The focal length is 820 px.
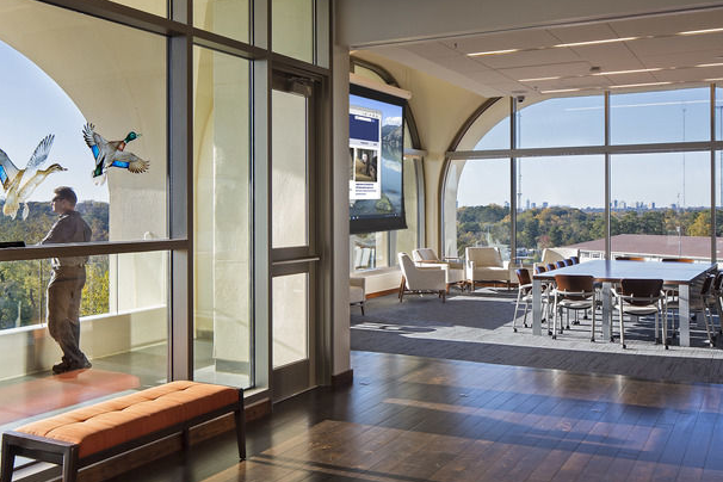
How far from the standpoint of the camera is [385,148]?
1401cm

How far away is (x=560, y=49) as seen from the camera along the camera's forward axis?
9.72 m

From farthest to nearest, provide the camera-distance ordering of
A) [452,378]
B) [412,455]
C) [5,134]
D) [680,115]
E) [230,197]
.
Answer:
[680,115] > [452,378] > [230,197] > [412,455] > [5,134]

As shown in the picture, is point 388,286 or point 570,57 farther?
point 388,286

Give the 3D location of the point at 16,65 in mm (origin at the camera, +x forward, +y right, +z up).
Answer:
(4420, -1890, 962)

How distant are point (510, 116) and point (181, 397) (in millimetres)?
13717

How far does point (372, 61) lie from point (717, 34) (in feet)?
25.0

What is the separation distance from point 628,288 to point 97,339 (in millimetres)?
6988

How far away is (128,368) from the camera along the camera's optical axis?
5.29m

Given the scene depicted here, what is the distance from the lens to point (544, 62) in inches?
418

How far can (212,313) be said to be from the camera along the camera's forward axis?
20.1 feet

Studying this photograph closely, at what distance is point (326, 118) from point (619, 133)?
10.6 m

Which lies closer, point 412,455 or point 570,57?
point 412,455

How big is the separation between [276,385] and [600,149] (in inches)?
460

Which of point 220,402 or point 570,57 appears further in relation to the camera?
point 570,57

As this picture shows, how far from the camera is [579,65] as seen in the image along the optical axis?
10.9 meters

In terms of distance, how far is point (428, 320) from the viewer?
12.4 metres

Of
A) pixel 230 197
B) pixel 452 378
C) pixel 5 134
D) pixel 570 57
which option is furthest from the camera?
pixel 570 57

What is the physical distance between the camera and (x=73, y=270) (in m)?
4.83

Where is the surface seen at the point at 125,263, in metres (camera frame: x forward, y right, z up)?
(5.25, -1.53, -0.14)

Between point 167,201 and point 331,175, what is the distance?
2155 mm

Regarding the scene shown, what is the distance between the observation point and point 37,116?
15.0ft

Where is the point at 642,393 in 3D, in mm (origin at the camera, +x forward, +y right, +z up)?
(7425, 2488, -1354)
